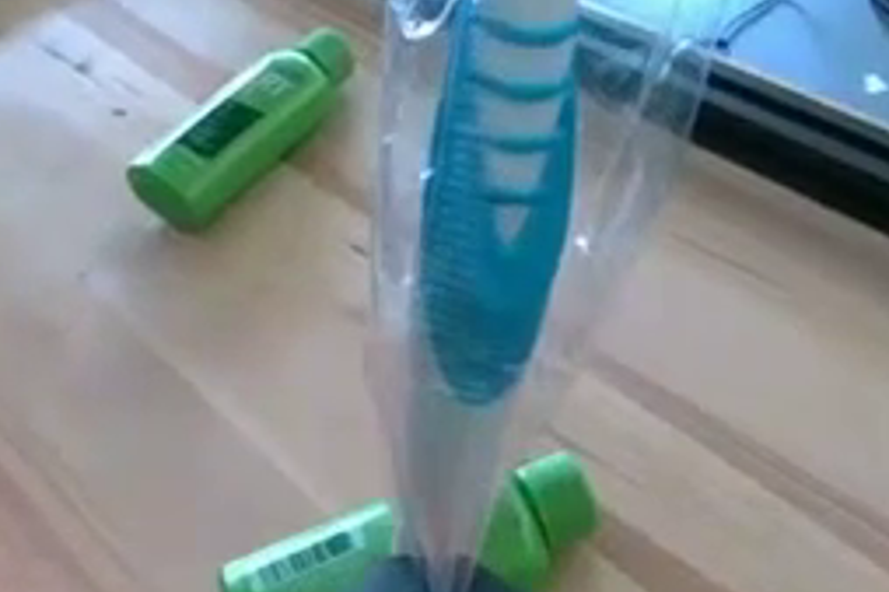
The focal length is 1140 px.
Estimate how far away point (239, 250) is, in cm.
40.8
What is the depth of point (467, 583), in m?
0.10
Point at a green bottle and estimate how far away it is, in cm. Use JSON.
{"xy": [274, 103], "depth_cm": 42.1}
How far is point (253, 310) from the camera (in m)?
0.39
